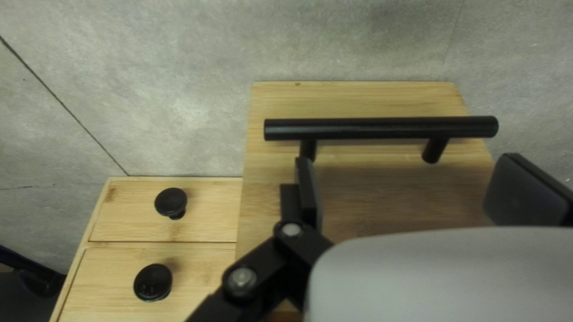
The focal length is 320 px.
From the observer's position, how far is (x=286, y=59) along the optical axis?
236 millimetres

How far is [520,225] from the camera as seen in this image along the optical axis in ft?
0.430

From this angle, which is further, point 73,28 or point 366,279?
point 73,28

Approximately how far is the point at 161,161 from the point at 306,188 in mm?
266

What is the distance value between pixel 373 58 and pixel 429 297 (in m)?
0.200

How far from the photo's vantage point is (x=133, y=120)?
11.63 inches

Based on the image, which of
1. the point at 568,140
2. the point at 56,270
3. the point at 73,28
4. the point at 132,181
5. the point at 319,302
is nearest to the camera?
the point at 319,302

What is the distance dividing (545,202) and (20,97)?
0.363m

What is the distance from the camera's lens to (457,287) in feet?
0.224

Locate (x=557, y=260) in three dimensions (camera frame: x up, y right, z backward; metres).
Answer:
(-0.022, 0.063, -0.073)

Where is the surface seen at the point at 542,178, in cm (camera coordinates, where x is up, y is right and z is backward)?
(-0.6, 9.9, -12.3)

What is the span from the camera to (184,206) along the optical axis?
1.053 ft

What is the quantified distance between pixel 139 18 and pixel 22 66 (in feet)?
0.372

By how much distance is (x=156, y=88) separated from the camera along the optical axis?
0.860ft

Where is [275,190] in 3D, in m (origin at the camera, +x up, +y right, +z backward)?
(-0.015, -0.005, -0.179)

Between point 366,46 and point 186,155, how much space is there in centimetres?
20.8

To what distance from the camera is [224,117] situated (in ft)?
0.946

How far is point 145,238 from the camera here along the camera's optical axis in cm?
32.0

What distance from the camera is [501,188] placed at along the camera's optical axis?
0.472 feet

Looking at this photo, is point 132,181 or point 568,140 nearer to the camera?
point 568,140

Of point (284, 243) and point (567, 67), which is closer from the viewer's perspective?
point (284, 243)

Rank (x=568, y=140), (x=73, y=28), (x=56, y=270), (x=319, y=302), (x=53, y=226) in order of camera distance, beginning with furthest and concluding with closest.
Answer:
(x=56, y=270) → (x=53, y=226) → (x=568, y=140) → (x=73, y=28) → (x=319, y=302)

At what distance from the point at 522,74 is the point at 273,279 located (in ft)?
0.835
